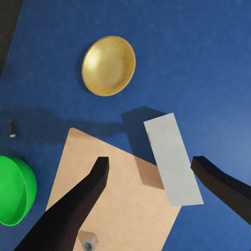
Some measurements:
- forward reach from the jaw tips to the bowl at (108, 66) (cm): 14.2
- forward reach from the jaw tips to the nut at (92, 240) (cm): 3.1
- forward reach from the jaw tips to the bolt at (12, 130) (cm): 16.3
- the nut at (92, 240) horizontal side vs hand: left
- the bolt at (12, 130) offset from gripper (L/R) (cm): 29.2 to the left
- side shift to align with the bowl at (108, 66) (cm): 5.1 to the left
